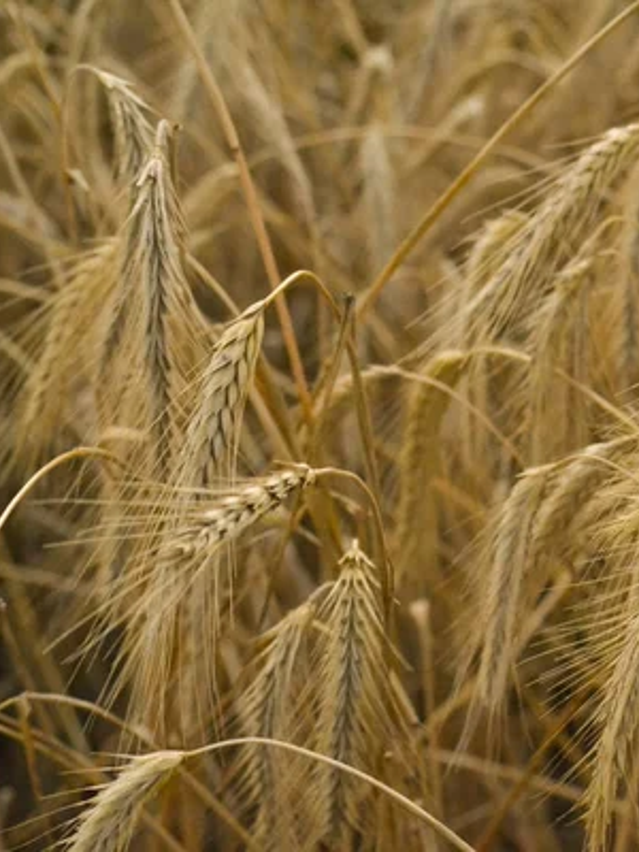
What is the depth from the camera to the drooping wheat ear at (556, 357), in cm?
146.0
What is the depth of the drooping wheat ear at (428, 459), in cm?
146.9
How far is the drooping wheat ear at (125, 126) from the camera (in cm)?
142.3
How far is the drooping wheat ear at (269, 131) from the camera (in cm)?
179.2
